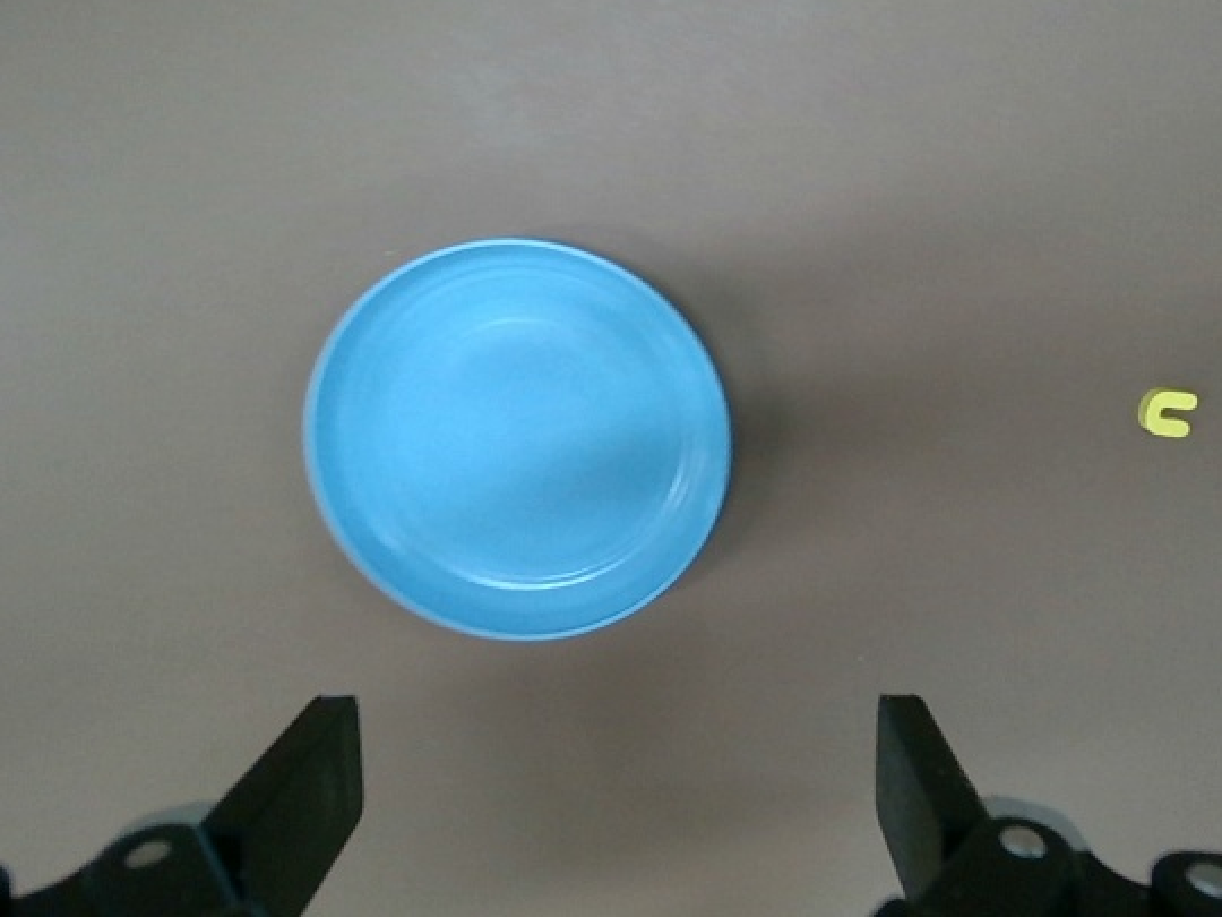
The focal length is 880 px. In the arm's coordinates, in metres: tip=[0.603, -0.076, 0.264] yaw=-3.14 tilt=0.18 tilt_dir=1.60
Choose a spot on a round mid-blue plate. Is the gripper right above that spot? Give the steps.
Round mid-blue plate: pixel (517, 417)
Where the gripper would land: (651, 365)
Error right in the image ≈ -0.066 m
Error up in the image ≈ -0.026 m
Image right, in the arm's axes = (cos(yaw), sin(yaw)) = (cos(-3.14), sin(-3.14)) = (-1.000, -0.002)
Image up, in the arm's axes = (-sin(yaw), cos(yaw)) = (0.002, -1.000)
Move = error right × image right + error up × image up = -0.066 × (-1.000, -0.002) + (-0.026) × (0.002, -1.000) = (0.066, 0.026) m
New position = tip + move = (0.603, -0.076) + (0.066, 0.026) = (0.669, -0.050) m
Distance to move = √(0.066² + 0.026²) = 0.071 m
Lined up (within 0.02 m)? 0.071 ≥ 0.02, so no
